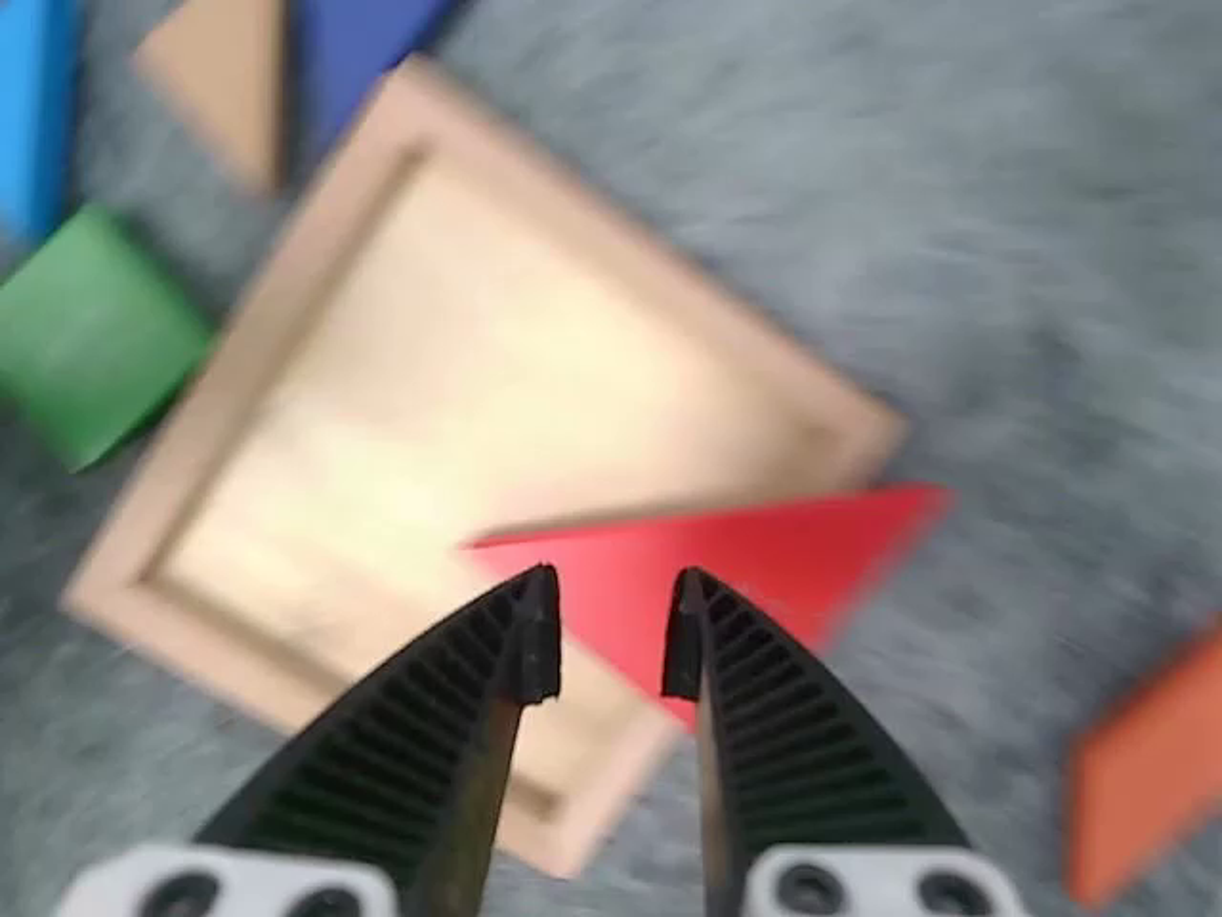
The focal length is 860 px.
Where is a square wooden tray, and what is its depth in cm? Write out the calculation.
Location: (461, 383)
Opposite edges: (288, 732), (655, 241)
Span in the image = √((655 − 288)² + (732 − 241)²) = 613 px
True span ≈ 12.6 cm
Distance = focal length × true span / span in the image = 860 × 12.6 / 613 = 17.7 cm
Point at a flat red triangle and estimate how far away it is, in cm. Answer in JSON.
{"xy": [783, 547], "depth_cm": 17.6}
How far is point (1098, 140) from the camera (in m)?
0.175
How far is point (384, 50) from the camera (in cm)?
16.4
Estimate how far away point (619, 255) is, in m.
0.166
